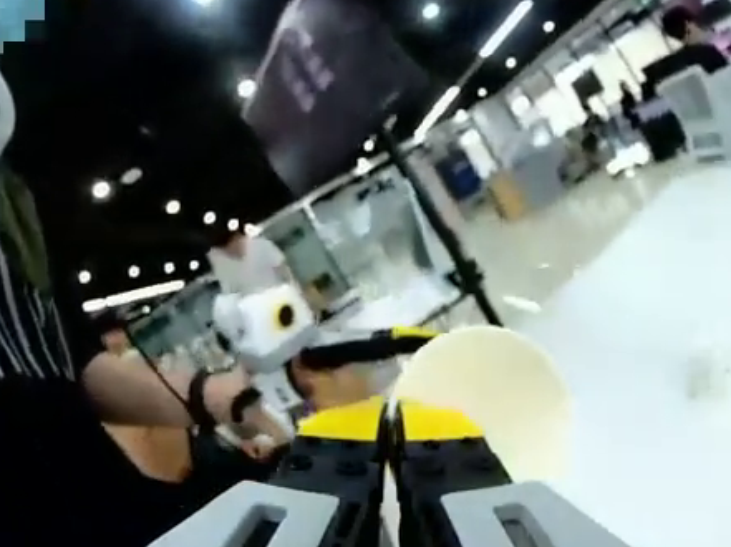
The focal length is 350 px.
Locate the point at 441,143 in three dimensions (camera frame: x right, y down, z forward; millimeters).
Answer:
(1257, -2155, 5460)

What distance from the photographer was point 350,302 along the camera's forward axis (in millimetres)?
2139

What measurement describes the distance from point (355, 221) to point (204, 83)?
412.5 cm

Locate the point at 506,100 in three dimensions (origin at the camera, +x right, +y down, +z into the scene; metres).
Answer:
(2.228, -2.740, 4.784)

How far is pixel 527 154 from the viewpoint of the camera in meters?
4.795

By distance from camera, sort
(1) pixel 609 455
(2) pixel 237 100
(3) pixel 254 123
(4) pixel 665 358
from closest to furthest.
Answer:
(1) pixel 609 455 → (4) pixel 665 358 → (3) pixel 254 123 → (2) pixel 237 100

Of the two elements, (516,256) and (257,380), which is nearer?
(257,380)

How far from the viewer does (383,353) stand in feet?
1.114

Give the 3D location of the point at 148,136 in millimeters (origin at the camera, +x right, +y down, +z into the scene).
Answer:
(-1907, -1131, 2456)

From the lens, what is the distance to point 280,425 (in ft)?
0.838

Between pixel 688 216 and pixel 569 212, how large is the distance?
3.932 m

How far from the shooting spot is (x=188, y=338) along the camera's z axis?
5528mm

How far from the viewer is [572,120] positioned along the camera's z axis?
430.8 centimetres

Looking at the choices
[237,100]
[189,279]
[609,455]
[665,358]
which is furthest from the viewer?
[189,279]

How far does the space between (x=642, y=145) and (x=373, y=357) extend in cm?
510.2

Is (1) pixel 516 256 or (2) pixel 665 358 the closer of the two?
(2) pixel 665 358

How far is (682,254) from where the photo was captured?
1.596 feet

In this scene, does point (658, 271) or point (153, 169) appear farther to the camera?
point (153, 169)

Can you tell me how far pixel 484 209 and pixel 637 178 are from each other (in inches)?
98.89

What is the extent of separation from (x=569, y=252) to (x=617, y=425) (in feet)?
10.591

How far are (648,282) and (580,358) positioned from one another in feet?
0.740

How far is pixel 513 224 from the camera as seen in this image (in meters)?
5.004

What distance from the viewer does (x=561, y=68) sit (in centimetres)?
417.6
